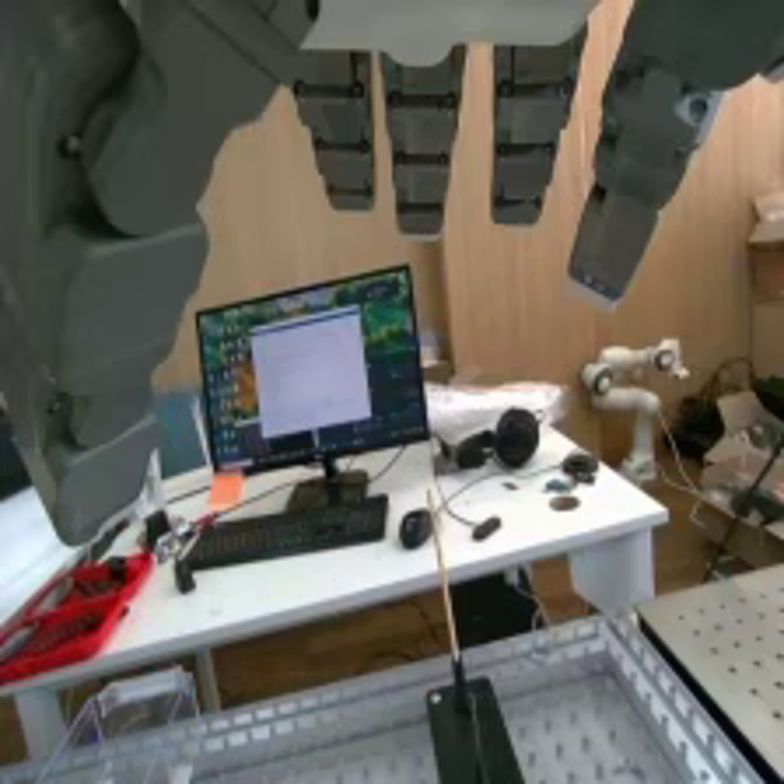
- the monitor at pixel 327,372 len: 51.7 centimeters
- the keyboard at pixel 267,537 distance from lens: 101.8 centimeters
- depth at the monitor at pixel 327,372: 114.3 centimeters
